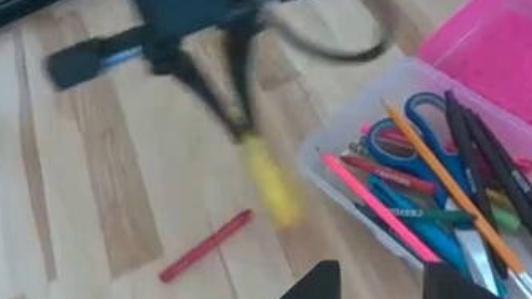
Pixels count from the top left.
Query: If the gripper were moved 100 mm forward, would its fingertips pass beyond the yellow marker at column 280, row 198? (yes/no)
Result: no
Query: Could you check whether the gripper is right or left of the yellow marker at column 280, row 198 in this image?
Result: right
